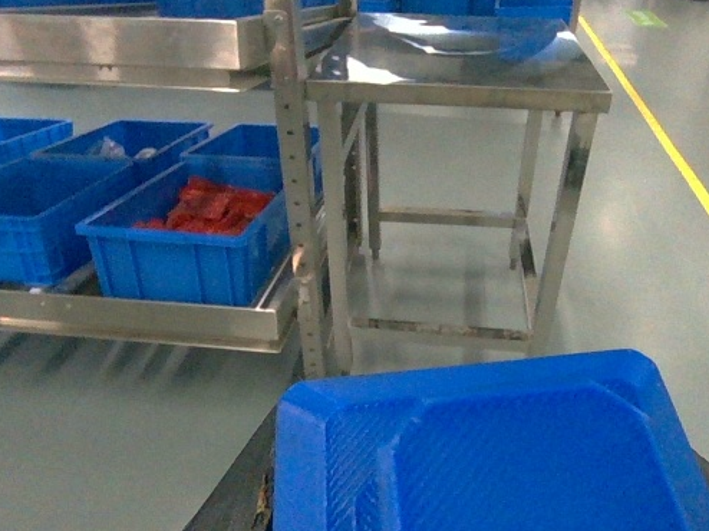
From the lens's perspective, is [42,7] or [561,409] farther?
[42,7]

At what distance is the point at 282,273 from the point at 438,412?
125.5 centimetres

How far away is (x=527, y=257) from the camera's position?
160.6 centimetres

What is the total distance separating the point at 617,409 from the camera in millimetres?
65

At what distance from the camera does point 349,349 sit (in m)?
1.448

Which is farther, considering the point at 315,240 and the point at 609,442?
the point at 315,240

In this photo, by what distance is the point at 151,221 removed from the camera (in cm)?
140.9

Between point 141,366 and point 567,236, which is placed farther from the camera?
point 141,366

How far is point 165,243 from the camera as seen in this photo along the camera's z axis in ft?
3.795

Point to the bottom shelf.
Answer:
(111, 320)

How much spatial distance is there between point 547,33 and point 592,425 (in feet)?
4.844

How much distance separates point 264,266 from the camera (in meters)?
1.265

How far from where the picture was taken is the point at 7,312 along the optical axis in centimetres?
127.1

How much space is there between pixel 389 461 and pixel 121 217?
52.84 inches

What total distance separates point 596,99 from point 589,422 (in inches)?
41.12

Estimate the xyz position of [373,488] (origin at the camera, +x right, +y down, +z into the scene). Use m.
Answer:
(0.002, 0.024, 0.062)

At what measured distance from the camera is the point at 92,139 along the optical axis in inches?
74.02

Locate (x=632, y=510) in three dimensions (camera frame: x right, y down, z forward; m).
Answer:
(0.030, 0.026, 0.060)
